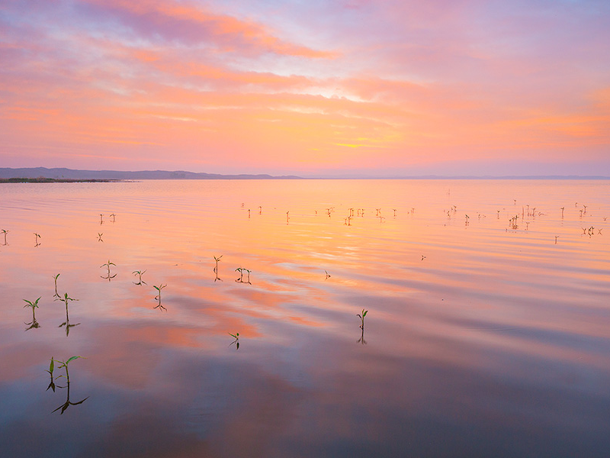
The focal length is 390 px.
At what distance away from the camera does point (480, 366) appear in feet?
23.1

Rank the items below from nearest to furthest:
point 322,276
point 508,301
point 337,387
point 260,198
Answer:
1. point 337,387
2. point 508,301
3. point 322,276
4. point 260,198

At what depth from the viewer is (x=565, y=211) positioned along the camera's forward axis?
3658cm

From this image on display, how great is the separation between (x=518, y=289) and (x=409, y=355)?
628 cm

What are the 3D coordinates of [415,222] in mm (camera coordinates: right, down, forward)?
(8465, -491, 29729)

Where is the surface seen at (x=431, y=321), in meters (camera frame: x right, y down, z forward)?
(3.02, 2.20, 9.27)

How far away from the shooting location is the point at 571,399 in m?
6.01

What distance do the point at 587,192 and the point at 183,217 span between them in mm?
75074

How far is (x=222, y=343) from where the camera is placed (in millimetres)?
7993

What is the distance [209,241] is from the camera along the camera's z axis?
20.8m

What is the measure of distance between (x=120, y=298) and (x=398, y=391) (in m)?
8.15

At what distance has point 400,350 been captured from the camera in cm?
767

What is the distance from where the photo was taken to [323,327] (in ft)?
29.2

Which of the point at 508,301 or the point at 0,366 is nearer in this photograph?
the point at 0,366

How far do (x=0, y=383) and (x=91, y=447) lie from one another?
2.63m

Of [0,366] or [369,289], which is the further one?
[369,289]

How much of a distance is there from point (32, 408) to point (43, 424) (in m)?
0.53

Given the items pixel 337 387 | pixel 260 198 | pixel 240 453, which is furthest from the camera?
pixel 260 198

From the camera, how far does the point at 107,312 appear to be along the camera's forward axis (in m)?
9.83

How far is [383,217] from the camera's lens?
33546 millimetres

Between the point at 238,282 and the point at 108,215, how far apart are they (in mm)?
24823

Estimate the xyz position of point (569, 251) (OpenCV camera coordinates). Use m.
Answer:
(12.25, 1.04, 17.99)

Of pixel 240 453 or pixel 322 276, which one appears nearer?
pixel 240 453
